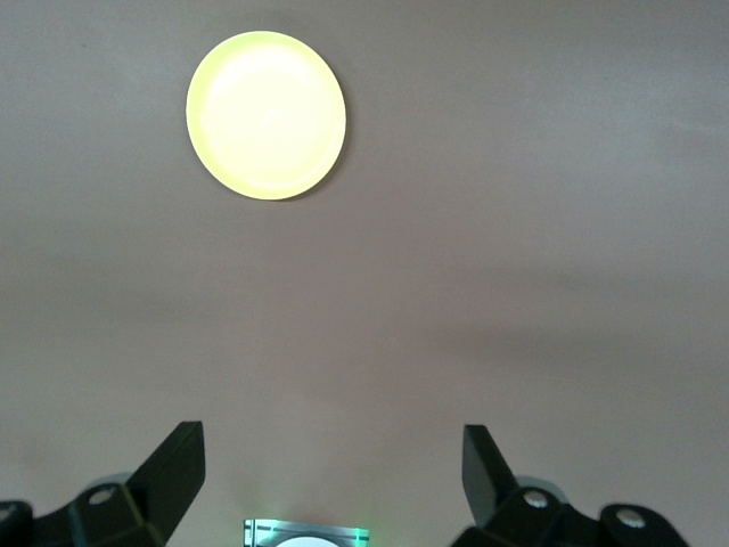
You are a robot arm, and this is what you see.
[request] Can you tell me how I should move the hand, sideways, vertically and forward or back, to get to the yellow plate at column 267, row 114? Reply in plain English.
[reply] 10.4 cm to the left, 20.7 cm up and 38.3 cm forward, relative to the hand.
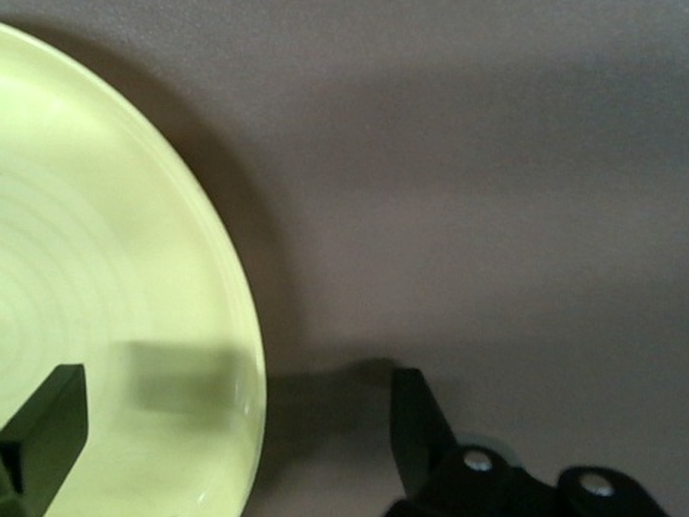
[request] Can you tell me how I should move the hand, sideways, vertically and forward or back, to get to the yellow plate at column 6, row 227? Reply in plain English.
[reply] 6.4 cm to the left, 4.7 cm up and 0.3 cm back, relative to the hand.
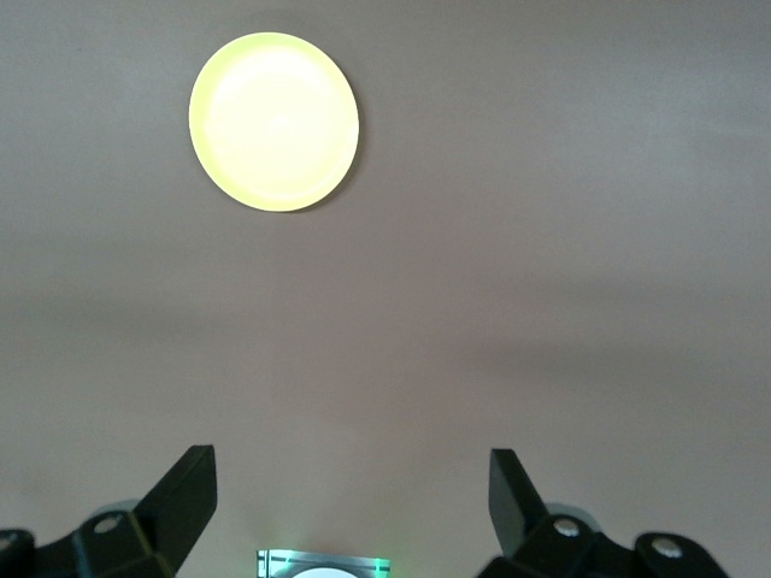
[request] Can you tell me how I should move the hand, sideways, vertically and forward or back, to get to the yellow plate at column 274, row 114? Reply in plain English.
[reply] 11.3 cm to the left, 21.3 cm up and 37.9 cm forward, relative to the hand.
